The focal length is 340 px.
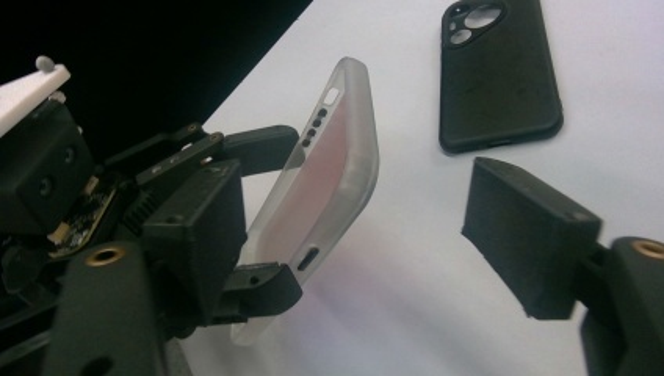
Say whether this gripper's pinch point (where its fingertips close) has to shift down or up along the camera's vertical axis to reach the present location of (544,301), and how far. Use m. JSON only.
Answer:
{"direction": "down", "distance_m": 0.020}

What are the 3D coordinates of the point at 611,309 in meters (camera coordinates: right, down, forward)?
(0.053, 0.023, 0.064)

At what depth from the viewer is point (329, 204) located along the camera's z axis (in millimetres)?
102

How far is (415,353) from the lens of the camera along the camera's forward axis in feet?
0.636

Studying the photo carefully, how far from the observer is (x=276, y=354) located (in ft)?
0.785

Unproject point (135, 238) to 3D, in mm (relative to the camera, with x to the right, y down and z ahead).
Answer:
(-97, 25, 167)

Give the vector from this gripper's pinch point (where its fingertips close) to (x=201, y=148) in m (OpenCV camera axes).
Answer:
(-0.077, -0.027, 0.065)

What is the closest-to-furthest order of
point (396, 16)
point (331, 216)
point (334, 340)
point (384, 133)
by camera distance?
point (331, 216) < point (334, 340) < point (384, 133) < point (396, 16)

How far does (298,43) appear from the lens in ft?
1.511

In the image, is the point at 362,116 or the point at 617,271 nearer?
the point at 617,271

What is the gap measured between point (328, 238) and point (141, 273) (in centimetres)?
5.8

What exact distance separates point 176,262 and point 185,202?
0.045 ft

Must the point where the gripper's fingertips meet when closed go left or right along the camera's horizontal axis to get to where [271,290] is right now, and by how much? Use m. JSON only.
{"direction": "left", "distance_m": 0.029}

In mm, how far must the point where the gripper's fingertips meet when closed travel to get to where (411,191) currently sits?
147

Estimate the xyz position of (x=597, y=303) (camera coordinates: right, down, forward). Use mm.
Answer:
(53, 23, 67)

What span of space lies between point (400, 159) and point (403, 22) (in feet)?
0.589

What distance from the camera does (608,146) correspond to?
19.7cm

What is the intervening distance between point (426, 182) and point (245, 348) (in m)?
0.183

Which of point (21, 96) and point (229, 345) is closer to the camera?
point (21, 96)

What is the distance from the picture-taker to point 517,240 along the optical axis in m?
0.085

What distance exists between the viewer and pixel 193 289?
0.073 metres

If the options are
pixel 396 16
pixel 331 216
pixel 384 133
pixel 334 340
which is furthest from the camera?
pixel 396 16

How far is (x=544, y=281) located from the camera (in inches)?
3.01

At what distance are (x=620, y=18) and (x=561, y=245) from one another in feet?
0.846

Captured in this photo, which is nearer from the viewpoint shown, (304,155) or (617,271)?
(617,271)

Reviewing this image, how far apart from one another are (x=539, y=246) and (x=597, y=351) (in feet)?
0.072

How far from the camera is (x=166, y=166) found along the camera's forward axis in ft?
0.564
